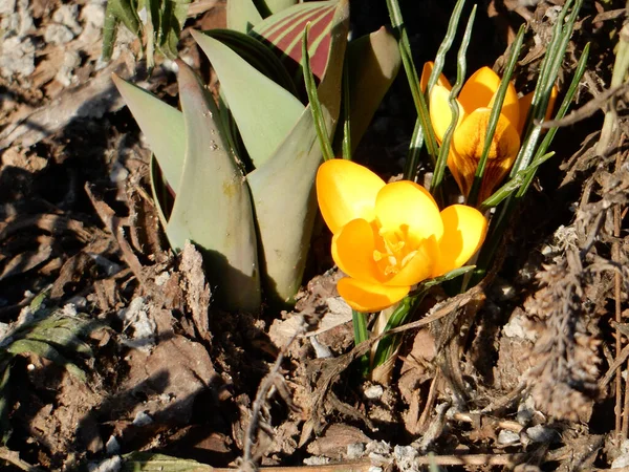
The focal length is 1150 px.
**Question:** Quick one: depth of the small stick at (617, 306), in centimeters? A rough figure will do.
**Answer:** 38 centimetres

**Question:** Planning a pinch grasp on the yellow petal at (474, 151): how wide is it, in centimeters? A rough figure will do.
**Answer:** 2 centimetres

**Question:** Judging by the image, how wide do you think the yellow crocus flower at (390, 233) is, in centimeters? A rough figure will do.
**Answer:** 5 centimetres

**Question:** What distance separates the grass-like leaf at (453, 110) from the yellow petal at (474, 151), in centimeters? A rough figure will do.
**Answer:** 2 centimetres

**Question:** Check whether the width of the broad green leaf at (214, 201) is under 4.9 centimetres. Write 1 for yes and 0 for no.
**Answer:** 1

